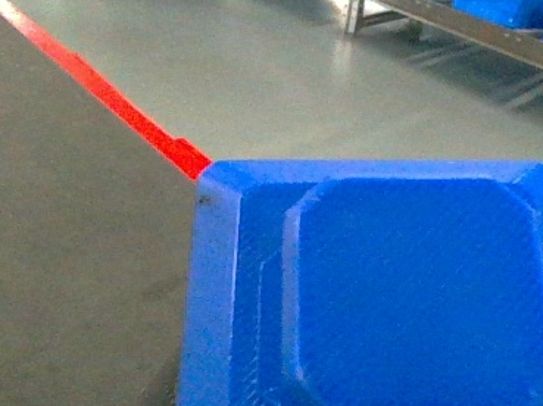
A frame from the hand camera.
> Which one's further back, point (x=25, y=386) or point (x=508, y=237)?
Point (x=25, y=386)
> I'd like to know the distance between point (x=3, y=219) and point (x=333, y=296).
20.4 inches
> Pick the nearer of point (x=493, y=289) and point (x=22, y=196).
Point (x=493, y=289)
> Now determine: point (x=333, y=296) or point (x=3, y=219), which is farther from the camera?
Point (x=3, y=219)
> camera to point (x=374, y=264) distance pls
2.5 inches
> What is the true 3D distance from point (x=508, y=237) to point (x=22, y=196)?
21.7 inches
